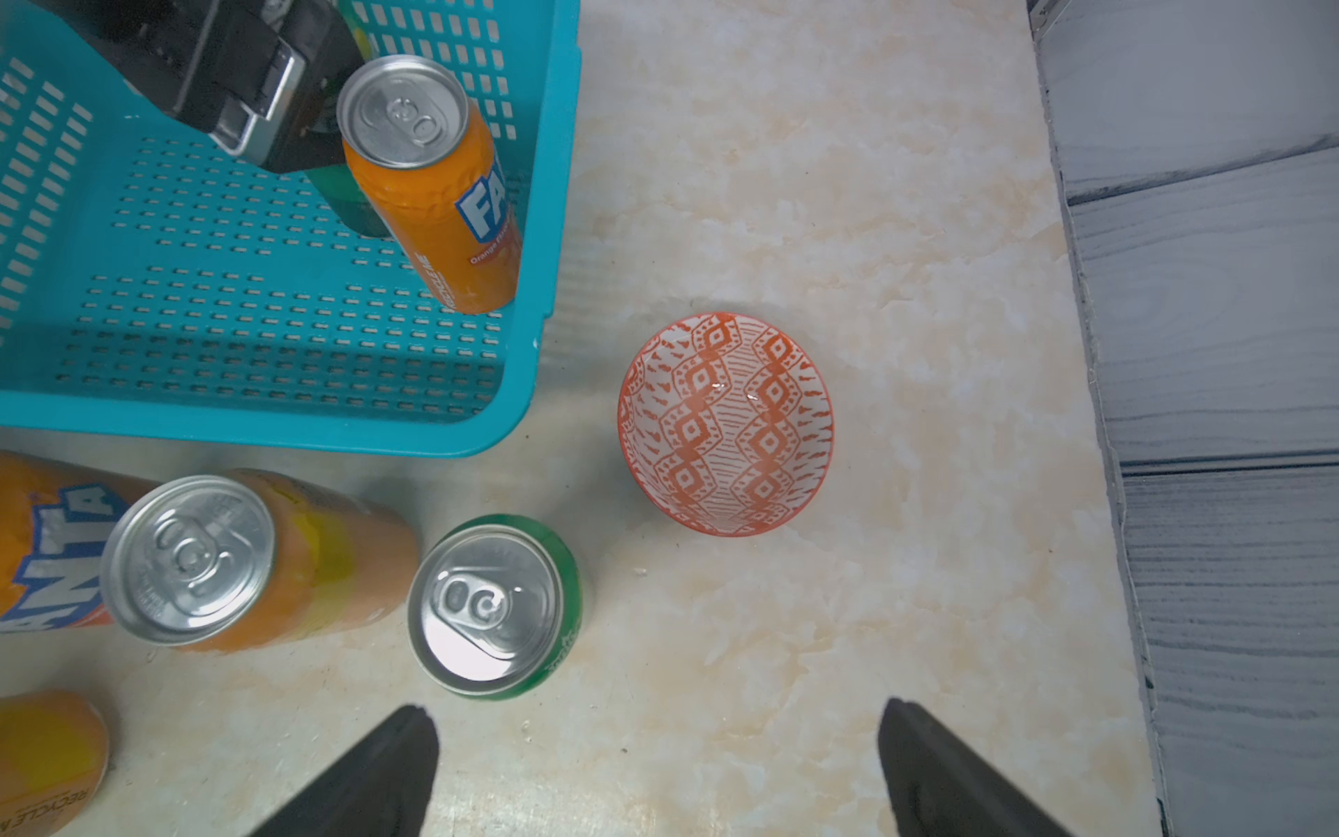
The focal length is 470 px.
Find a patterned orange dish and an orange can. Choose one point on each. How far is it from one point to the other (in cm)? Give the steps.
Patterned orange dish: pixel (722, 399), depth ≈ 29.3 cm
Orange can: pixel (420, 152), depth ≈ 19.9 cm
Gap across the image ≈ 16.7 cm
Depth gap = 29.3 - 19.9 = 9.4 cm
Distance = √(gap across the image² + depth gap²) = √(16.7² + 9.4²) = 19.2 cm
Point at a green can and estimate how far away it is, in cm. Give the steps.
Pixel: (495, 594)
Edge pixels: (434, 546), (555, 668)
Span in the image = √((555 - 434)² + (668 - 546)²) = 172 px
True span ≈ 6.0 cm
Depth = focal length · true span / span in the image = 470 · 6.0 / 172 = 16.4 cm
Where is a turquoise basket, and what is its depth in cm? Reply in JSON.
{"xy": [202, 312], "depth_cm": 29.1}
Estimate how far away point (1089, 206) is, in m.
0.362
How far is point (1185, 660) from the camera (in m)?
0.291
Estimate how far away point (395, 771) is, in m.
0.073
